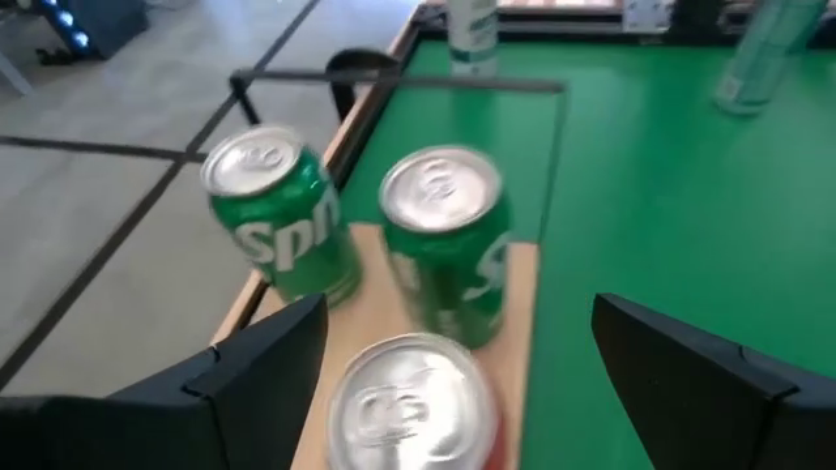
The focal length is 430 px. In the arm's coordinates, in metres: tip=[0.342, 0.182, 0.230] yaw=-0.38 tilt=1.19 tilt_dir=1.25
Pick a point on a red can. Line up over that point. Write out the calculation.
Red can: pixel (412, 407)
Where the gripper would land: (472, 392)
Error right in the picture ≈ -0.020 m
Error up in the picture ≈ -0.004 m
Picture right, in the arm's axes = (cos(yaw), sin(yaw)) = (cos(-0.38), sin(-0.38)) = (0.929, -0.371)
Picture up, in the arm's axes = (-sin(yaw), cos(yaw)) = (0.371, 0.929)
Move = error right * picture right + error up * picture up = -0.020 * (0.929, -0.371) + (-0.004) * (0.371, 0.929) = (-0.020, 0.004) m
Goal = tip + move = (0.342, 0.182) + (-0.020, 0.004) = (0.322, 0.186) m
Length of the move = sqrt((-0.020)^2 + 0.004^2) = 0.02040 m
Lined up before moving (within 0.02 m)? 0.02040 >= 0.02, so no
